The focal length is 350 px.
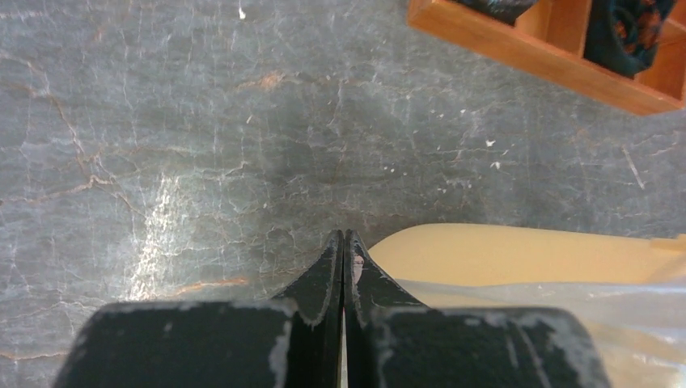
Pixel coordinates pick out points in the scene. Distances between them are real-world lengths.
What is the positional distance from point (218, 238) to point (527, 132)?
335 millimetres

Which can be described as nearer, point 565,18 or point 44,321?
point 44,321

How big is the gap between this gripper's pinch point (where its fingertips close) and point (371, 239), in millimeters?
178

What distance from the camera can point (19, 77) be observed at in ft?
0.773

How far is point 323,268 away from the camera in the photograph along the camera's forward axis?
0.100 m

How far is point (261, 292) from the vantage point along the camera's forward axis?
0.292 m

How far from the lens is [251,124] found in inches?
11.29

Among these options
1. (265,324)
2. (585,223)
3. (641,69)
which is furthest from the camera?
(585,223)

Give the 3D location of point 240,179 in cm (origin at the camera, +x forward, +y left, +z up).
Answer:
(28.5, 8.8, 1.3)

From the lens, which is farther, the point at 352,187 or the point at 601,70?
the point at 601,70

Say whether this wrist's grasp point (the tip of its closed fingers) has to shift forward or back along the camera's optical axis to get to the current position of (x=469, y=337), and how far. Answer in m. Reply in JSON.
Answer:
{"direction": "back", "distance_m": 0.118}

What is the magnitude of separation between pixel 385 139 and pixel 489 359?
0.305 metres

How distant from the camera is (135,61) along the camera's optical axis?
258 mm

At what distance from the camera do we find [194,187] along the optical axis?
27.3cm

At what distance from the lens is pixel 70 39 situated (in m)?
0.245

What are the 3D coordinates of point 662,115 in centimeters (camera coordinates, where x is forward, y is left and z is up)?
(46.1, -41.9, 10.6)

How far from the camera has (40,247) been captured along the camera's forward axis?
0.792 feet

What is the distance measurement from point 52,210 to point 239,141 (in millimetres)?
137

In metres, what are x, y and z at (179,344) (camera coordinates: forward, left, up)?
(0.031, 0.015, -0.013)

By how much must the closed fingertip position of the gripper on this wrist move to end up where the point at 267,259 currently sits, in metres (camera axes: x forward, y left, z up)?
(0.144, 0.066, -0.036)

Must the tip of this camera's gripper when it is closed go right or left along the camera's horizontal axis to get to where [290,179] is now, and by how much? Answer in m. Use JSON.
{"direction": "left", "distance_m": 0.048}

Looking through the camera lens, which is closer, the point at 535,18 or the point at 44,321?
the point at 44,321

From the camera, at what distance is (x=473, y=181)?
36.1 centimetres

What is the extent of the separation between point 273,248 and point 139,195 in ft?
0.358

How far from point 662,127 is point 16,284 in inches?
27.60

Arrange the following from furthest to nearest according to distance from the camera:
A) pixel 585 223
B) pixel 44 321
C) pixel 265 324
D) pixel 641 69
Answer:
pixel 585 223
pixel 641 69
pixel 44 321
pixel 265 324

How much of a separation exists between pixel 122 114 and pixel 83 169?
1.89 inches
